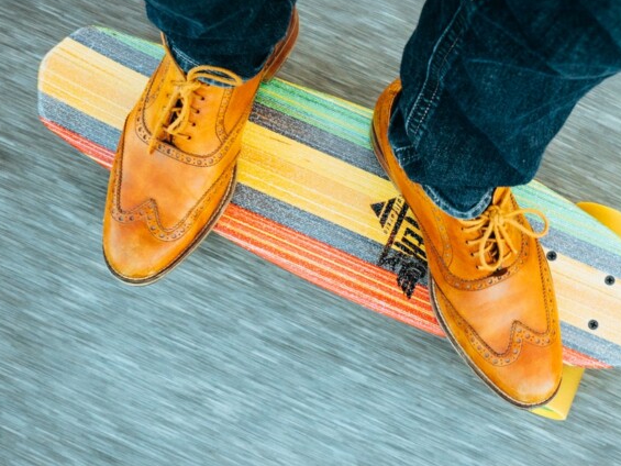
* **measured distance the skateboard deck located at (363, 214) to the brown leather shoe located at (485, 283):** 0.13 meters.
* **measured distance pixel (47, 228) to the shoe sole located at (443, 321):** 0.37 meters.
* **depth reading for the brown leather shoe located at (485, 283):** 0.55 meters.
